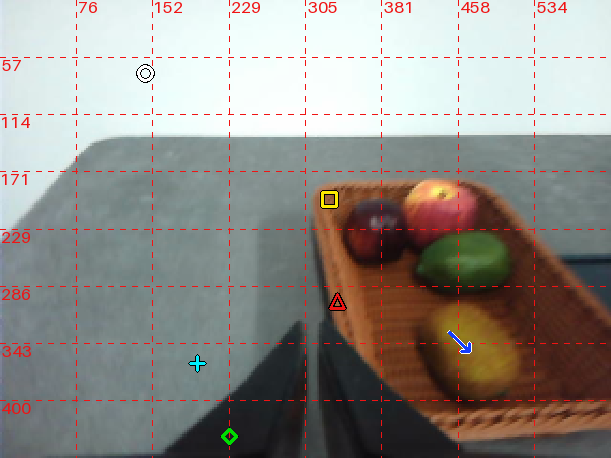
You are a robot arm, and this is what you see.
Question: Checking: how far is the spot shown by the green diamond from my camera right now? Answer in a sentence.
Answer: The depth is 7.1 centimeters.

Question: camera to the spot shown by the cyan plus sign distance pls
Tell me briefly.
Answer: 34.1 centimeters or so.

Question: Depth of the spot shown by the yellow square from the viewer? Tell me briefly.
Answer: Roughly 45.6 centimeters.

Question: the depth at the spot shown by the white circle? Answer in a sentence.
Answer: It's 66.7 centimeters away.

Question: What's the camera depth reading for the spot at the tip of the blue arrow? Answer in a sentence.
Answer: The camera is 28.8 centimeters from the spot at the tip of the blue arrow.

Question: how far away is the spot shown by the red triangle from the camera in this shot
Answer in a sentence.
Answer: Its depth is about 31.7 centimeters.

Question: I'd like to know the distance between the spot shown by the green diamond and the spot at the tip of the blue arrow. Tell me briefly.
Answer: Approximately 25.1 centimeters.

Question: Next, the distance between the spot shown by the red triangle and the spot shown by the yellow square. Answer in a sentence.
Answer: It comes to 16.2 centimeters.

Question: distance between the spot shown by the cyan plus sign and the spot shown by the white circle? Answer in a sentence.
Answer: I'd say 50.2 centimeters.

